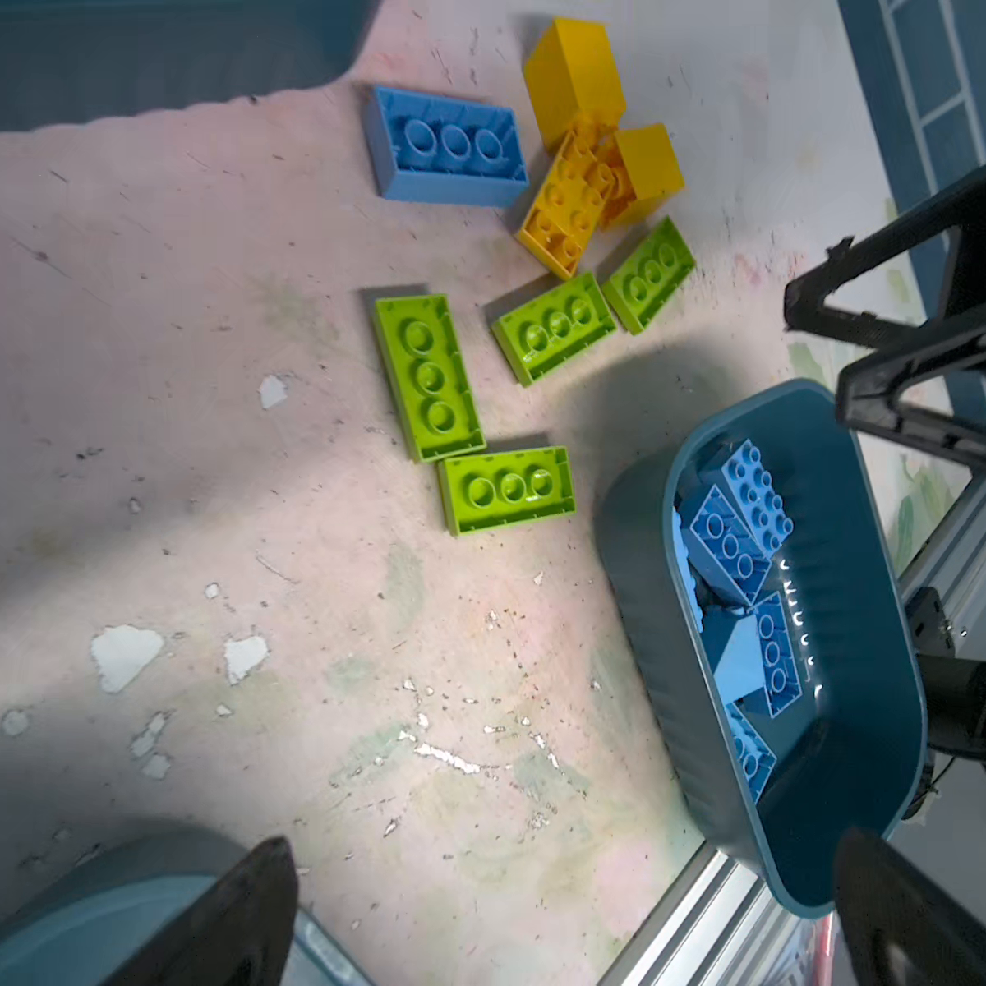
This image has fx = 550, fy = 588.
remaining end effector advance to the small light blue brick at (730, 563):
20.9cm
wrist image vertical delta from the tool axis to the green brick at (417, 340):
Up 5.0cm
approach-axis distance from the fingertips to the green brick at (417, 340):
18.8cm
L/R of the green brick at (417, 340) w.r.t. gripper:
Left
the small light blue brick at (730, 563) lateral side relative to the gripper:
Right
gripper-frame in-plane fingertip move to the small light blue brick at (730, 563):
Right 9.5cm and down 6.6cm
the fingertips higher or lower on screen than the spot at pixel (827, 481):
Lower
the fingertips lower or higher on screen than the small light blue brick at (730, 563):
Lower
